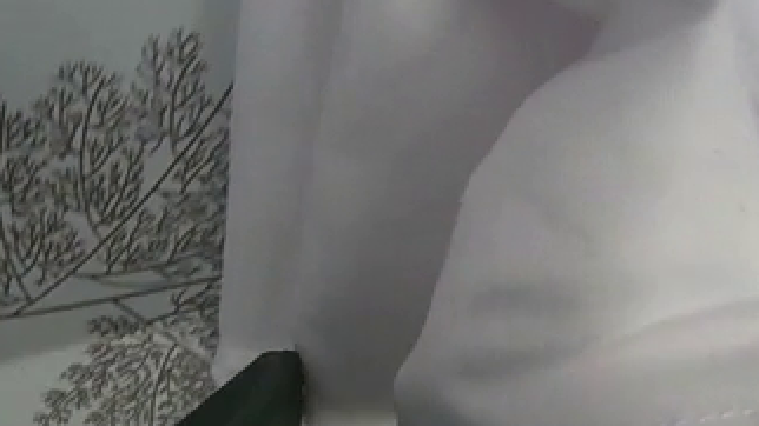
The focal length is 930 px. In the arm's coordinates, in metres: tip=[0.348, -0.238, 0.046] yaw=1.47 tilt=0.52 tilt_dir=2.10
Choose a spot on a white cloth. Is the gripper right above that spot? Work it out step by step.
White cloth: pixel (675, 57)
Going straight down, the gripper lands at: (380, 344)
Gap right in the picture ≈ 0.020 m
Gap up in the picture ≈ 0.060 m
Picture right, in the arm's axes = (cos(yaw), sin(yaw)) = (cos(1.47), sin(1.47)) = (0.101, 0.995)
Picture up, in the arm's axes = (-sin(yaw), cos(yaw)) = (-0.995, 0.101)
Move = gap right × picture right + gap up × picture up = 0.020 × (0.101, 0.995) + 0.060 × (-0.995, 0.101) = (-0.058, 0.026) m
Goal = tip + move = (0.348, -0.238) + (-0.058, 0.026) = (0.290, -0.212) m
Distance to move = √((-0.058)² + 0.026²) = 0.064 m
Lined up (within 0.02 m)? 0.064 ≥ 0.02, so no
